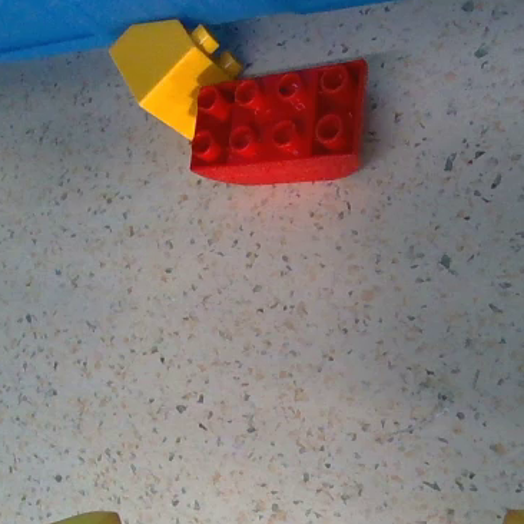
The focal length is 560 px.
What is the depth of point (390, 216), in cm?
18.4
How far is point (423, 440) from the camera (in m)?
0.171
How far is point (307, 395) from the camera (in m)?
0.190
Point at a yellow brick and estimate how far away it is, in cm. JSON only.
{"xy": [165, 62], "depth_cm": 19.4}
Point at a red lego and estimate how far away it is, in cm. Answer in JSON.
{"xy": [289, 126], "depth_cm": 17.8}
